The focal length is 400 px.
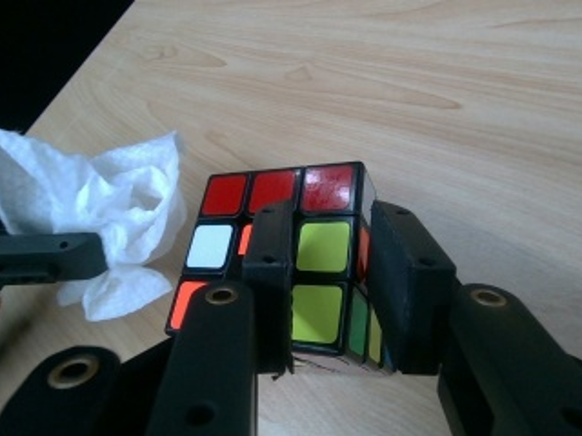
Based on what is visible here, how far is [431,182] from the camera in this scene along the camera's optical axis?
0.17 meters

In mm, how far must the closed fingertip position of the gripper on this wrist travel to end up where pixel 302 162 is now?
100

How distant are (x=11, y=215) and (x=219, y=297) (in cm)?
12.7

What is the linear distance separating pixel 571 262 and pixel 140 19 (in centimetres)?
43.4

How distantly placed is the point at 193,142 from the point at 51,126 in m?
0.22

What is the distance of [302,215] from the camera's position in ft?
0.32

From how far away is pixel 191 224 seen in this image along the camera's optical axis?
226 mm

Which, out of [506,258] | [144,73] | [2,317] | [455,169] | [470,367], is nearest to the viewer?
[470,367]

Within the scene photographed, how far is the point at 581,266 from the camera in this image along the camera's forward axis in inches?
4.96

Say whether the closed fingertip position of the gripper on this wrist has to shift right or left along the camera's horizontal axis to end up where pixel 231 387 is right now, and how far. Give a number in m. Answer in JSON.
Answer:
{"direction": "left", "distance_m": 0.017}

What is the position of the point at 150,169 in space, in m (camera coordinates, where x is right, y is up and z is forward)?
(-0.055, 0.019, 0.154)

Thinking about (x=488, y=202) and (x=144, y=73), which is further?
(x=144, y=73)

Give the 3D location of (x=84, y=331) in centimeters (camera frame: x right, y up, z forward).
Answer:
(-12.0, -6.6, 23.0)

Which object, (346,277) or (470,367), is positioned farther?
(346,277)

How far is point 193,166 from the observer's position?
250 mm

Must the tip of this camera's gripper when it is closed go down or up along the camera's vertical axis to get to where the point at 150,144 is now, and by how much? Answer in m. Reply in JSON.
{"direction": "up", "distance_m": 0.036}

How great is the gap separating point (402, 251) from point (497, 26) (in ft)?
0.54

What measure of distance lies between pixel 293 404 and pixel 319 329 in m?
0.08

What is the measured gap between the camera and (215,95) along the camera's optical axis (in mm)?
274

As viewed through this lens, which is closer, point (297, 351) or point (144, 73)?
point (297, 351)

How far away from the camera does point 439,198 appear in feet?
0.53

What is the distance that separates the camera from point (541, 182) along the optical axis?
0.470 feet

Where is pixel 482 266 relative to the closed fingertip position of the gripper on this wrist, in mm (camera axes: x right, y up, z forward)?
(59, -11, 28)

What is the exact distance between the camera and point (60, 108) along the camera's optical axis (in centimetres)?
40.5

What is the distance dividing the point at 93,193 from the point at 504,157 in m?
0.16

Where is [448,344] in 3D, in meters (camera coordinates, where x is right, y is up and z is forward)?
(0.030, -0.024, 0.074)

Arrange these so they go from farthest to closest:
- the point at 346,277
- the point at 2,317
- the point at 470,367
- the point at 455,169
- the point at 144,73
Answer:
the point at 144,73
the point at 2,317
the point at 455,169
the point at 346,277
the point at 470,367
